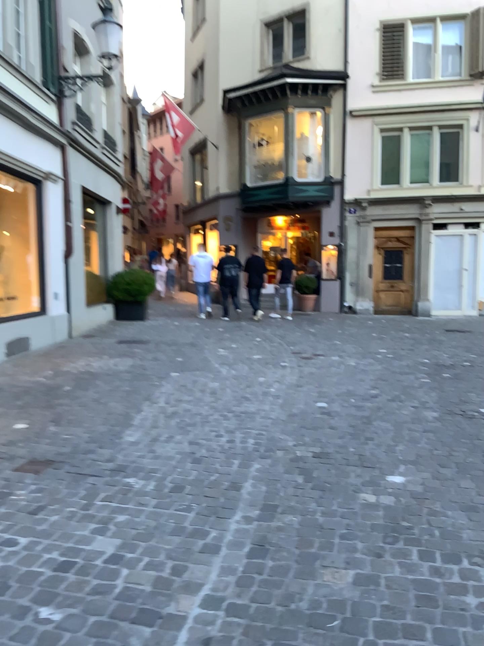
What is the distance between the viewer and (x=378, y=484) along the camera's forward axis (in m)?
2.97

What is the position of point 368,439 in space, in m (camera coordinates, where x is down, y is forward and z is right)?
(0.86, 3.74, 0.88)

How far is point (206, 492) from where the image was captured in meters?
2.92

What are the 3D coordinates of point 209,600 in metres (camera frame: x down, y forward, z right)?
(1.06, 2.01, -0.12)

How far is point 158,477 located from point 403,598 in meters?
1.56

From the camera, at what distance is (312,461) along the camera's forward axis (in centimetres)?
334

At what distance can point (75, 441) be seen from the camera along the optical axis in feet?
12.0

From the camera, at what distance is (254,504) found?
2.77 meters

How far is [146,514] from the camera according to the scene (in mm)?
2652

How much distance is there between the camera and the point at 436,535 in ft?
7.91

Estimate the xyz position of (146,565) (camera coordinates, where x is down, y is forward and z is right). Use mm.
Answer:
(1030, 2223, -392)

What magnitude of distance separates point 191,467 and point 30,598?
1368 mm

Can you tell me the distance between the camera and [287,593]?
6.71 ft

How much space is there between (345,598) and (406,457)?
1.54 m

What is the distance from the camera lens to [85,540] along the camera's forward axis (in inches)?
94.8
